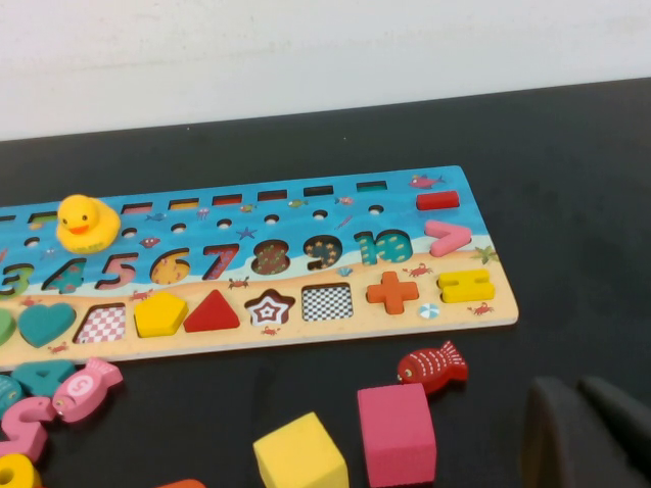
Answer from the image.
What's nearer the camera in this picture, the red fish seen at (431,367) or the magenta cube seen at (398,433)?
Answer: magenta cube
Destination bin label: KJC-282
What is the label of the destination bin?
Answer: The destination bin label is KJC-282.
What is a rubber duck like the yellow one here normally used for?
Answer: Playing with in the bath
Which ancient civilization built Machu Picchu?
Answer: Machu Picchu was built by the Inca.
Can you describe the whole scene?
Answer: A wooden puzzle board with a sea and beach design lies on a black surface in front of a pale wall. Some shapes are fitted into it, and a yellow toy duck sits on its left side. Loose toy pieces, including cubes and fish, are scattered in front of it.
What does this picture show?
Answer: A colourful wooden puzzle board lies on a black surface with a toy duck on it and loose toy pieces nearby.
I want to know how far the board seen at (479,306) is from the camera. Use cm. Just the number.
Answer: 44.8
